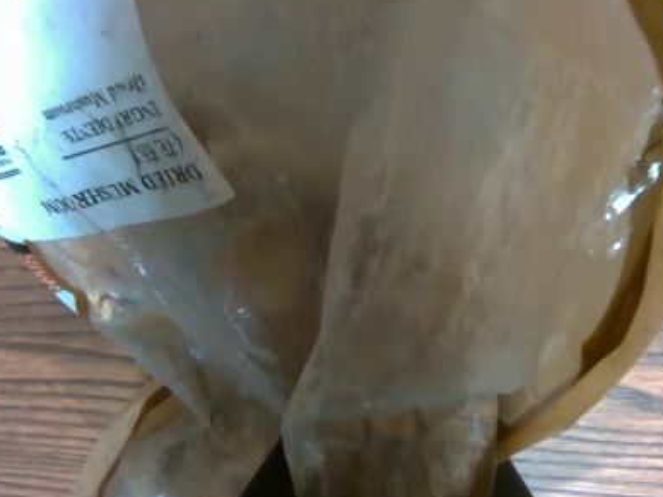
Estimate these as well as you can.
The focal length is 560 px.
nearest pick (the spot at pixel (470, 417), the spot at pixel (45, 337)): spot at pixel (470, 417)
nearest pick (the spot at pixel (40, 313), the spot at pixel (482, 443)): spot at pixel (482, 443)
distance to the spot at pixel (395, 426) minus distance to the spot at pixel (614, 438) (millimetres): -80
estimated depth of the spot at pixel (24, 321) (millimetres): 165
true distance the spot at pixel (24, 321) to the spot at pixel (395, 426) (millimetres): 134
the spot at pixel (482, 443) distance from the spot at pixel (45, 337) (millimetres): 140
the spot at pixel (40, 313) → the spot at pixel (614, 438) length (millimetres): 165
